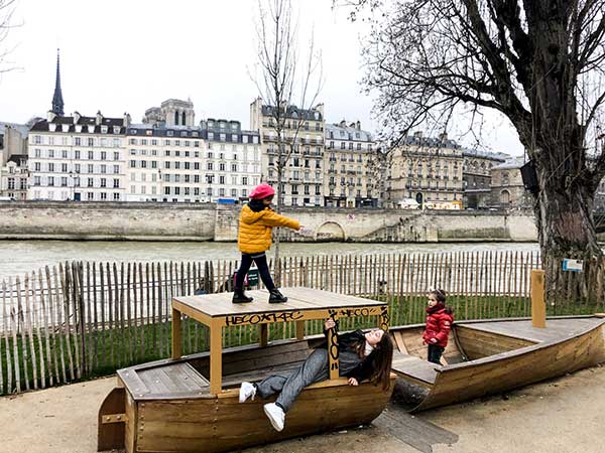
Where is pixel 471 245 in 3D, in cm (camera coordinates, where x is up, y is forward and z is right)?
(-197, 5566, 1783)

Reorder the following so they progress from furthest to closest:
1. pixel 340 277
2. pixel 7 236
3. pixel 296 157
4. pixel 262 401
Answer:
1. pixel 296 157
2. pixel 7 236
3. pixel 340 277
4. pixel 262 401

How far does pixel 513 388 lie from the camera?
6.57 meters

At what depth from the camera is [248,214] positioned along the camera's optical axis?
5.44m

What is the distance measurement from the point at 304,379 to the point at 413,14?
39.8 ft

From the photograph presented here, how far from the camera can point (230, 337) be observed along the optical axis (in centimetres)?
919

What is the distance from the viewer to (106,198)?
250 ft

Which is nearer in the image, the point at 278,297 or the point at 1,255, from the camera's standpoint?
the point at 278,297

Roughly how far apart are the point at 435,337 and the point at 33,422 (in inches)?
187

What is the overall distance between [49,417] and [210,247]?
1524 inches

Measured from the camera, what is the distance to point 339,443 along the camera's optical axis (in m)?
5.07

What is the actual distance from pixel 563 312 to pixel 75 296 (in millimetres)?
10027

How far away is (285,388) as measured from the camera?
15.6 feet

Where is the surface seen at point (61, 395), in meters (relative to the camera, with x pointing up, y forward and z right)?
(-2.11, 6.60, -3.02)

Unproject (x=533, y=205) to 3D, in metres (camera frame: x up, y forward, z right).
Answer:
(0.54, 13.74, 6.03)

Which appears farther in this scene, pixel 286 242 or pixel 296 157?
pixel 296 157

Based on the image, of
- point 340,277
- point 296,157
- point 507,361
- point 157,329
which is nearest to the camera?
point 507,361

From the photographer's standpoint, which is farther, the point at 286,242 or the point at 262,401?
the point at 286,242

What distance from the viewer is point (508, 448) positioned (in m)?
5.05

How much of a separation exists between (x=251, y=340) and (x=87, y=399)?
3143 mm

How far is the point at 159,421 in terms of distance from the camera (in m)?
4.36

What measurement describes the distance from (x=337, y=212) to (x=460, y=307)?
1765 inches

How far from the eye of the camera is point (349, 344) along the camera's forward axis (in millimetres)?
5297
